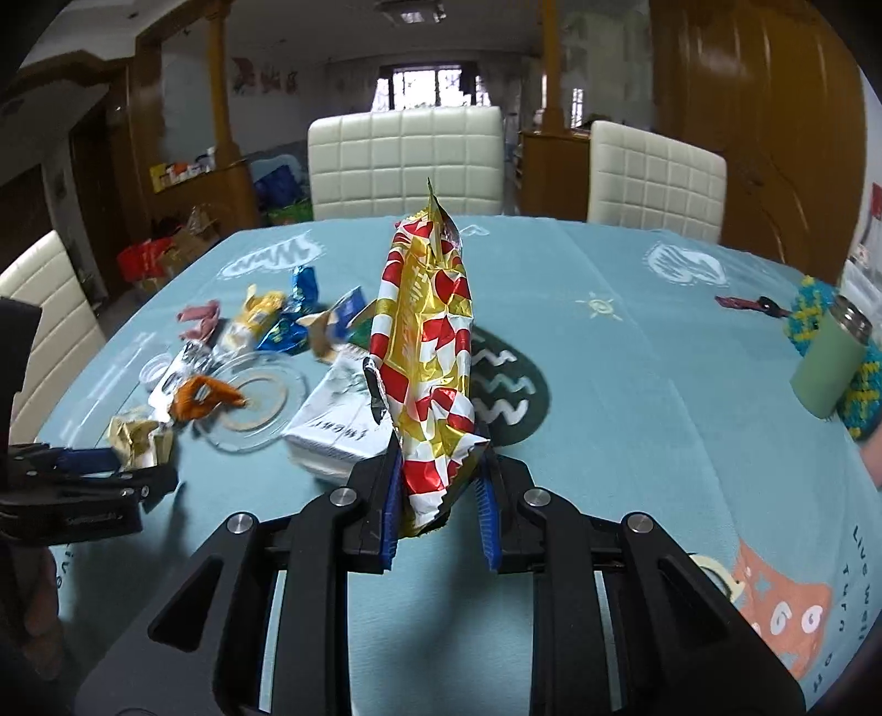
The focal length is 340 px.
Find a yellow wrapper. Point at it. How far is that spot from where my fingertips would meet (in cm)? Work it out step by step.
Where the fingertips would meet: pixel (443, 447), depth ≈ 12.9 cm
Yellow wrapper: pixel (420, 331), depth ≈ 12.9 cm
Ahead = object depth - fingertip depth = 12.9 - 12.9 = 0.0 cm
Right of the fingertips ≈ -0.8 cm
Down from the fingertips ≈ -4.5 cm
Straight-line distance = √(ahead² + right² + down²) = √(0.0² + (-0.8)² + (-4.5)²) = 4.6 cm
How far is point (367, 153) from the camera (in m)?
0.572
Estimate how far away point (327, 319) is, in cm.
24.7
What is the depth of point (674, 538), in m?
0.128
